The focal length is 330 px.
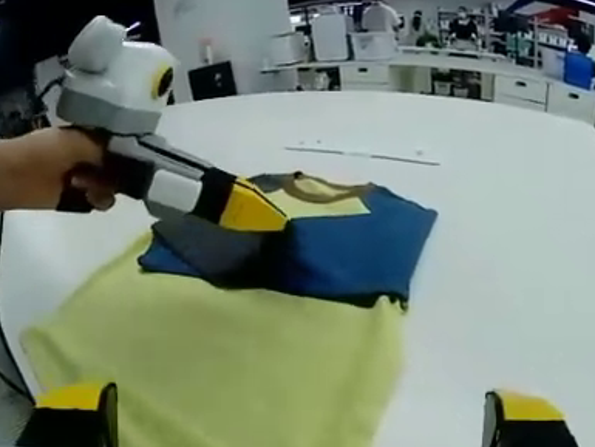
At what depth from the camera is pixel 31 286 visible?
348 mm

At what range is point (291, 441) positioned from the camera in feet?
0.563

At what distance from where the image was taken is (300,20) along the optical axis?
16.074ft

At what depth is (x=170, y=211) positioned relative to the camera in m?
0.198

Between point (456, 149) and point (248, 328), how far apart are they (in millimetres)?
497

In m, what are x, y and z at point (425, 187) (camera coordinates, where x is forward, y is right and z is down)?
(0.431, 0.179, -0.051)

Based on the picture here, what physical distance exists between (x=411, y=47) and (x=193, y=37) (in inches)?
137.63

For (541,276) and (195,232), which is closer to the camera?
(541,276)

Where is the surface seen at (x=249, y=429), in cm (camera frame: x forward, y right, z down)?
(18.1, -3.1, 13.4)

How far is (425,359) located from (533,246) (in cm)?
20.1

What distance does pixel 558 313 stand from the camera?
0.213 meters

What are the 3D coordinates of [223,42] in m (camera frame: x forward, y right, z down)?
(2.534, -0.649, -1.614)

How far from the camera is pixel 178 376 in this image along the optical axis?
223mm

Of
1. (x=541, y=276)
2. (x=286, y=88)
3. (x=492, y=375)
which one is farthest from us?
(x=286, y=88)

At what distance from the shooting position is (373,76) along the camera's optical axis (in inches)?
85.48

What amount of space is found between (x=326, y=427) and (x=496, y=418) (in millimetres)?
132

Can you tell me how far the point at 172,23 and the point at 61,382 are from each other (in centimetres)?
333.1

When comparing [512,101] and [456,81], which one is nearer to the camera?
[512,101]

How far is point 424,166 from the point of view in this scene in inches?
19.39

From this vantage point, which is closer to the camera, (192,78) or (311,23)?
(311,23)

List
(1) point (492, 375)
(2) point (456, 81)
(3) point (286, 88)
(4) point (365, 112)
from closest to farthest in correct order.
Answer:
(1) point (492, 375) → (4) point (365, 112) → (3) point (286, 88) → (2) point (456, 81)

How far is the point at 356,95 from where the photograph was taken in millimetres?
1037

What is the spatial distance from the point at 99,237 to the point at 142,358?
277 millimetres
